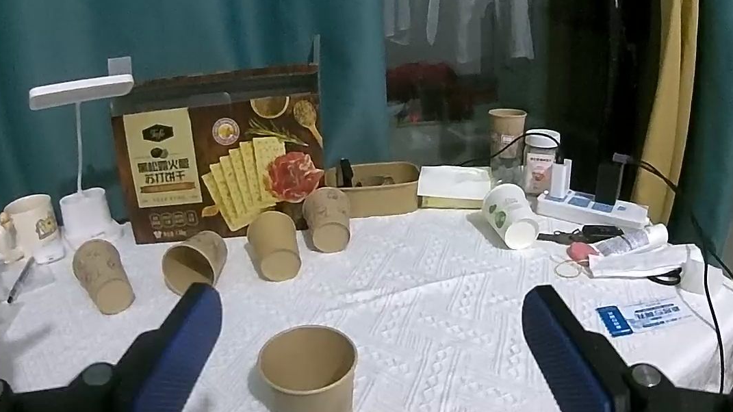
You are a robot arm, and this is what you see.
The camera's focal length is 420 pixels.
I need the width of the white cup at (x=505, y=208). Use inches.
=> Approximately 2.5 in.
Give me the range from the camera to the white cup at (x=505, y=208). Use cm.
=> Estimated at 58.7 cm.
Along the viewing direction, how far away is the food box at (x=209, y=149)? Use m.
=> The camera is 0.612 m from the food box at (x=209, y=149).
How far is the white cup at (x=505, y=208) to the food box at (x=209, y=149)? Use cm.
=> Best guess: 45.4 cm.
